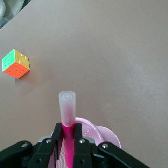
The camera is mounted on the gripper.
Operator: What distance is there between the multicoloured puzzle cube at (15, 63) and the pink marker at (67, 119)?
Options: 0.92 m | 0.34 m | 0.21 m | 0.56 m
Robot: 0.34 m
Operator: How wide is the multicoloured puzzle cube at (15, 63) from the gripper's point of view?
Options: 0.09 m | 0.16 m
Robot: 0.09 m
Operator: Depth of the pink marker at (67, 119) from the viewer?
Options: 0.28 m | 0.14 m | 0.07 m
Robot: 0.14 m
